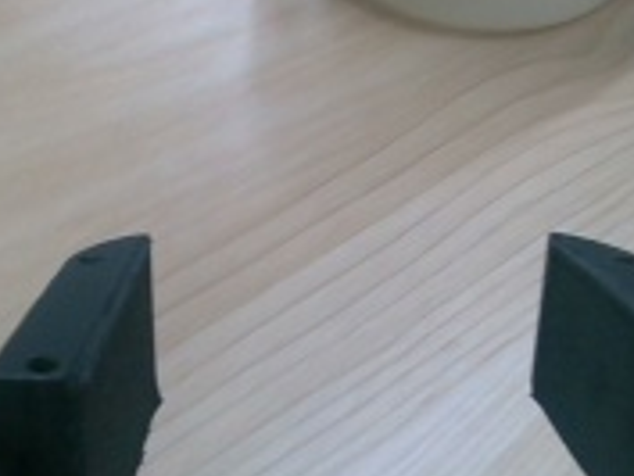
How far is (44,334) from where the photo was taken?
0.252 ft

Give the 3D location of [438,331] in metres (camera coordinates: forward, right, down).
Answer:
(0.221, 0.034, 0.026)

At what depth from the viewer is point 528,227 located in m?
0.24

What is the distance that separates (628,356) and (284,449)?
0.13 m

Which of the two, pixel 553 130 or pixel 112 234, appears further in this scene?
pixel 553 130

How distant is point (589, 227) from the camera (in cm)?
24.5

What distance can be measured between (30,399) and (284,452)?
0.14m

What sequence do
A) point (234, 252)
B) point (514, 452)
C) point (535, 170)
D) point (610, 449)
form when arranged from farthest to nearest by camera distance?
point (535, 170), point (234, 252), point (514, 452), point (610, 449)

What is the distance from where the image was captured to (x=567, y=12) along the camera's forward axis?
0.961 ft

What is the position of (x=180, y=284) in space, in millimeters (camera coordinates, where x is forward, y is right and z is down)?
(228, -41, 14)

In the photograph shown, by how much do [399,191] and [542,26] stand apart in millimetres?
101

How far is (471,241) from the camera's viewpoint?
241mm

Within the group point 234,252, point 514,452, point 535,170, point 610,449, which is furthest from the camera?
point 535,170

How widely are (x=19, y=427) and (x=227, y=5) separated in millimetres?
264

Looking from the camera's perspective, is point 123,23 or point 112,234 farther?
point 123,23

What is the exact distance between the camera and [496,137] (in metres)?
0.27

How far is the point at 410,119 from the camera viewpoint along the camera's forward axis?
0.893ft

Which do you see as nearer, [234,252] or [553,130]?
[234,252]

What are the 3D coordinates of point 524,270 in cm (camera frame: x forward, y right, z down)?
(23.5, 6.1, 1.0)

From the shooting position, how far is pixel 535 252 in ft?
0.78

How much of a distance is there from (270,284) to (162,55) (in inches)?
4.38

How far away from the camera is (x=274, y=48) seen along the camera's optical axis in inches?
11.56
